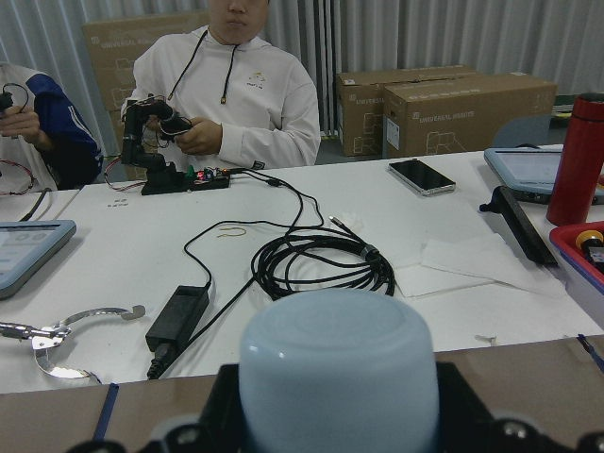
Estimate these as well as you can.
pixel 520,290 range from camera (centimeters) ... 64
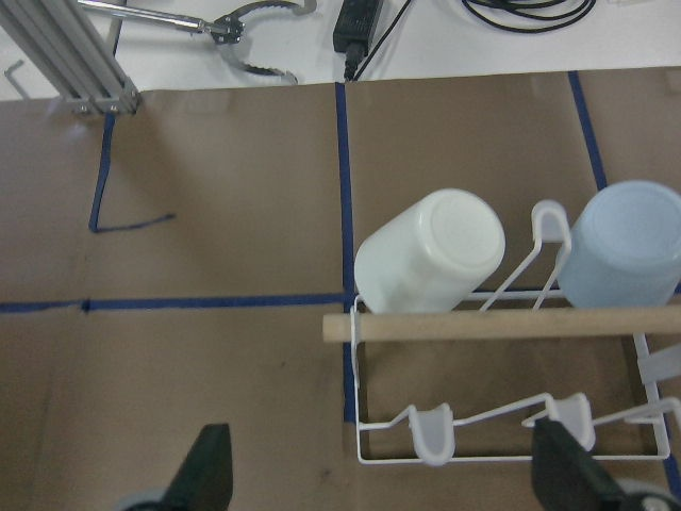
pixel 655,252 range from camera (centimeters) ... 27
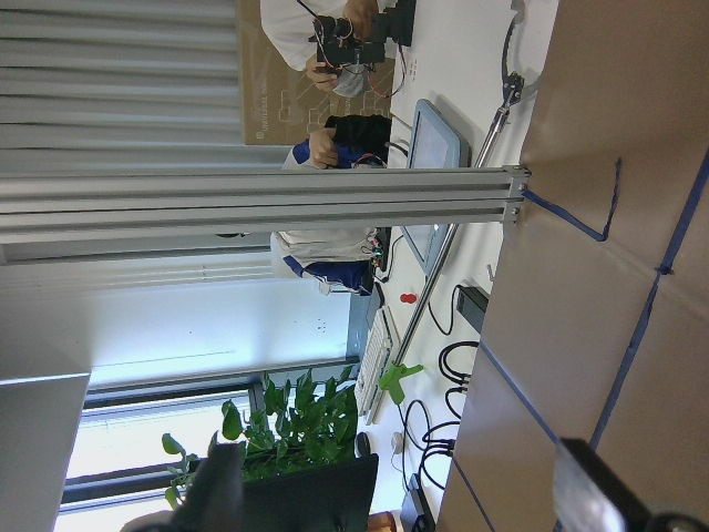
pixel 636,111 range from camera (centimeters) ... 46
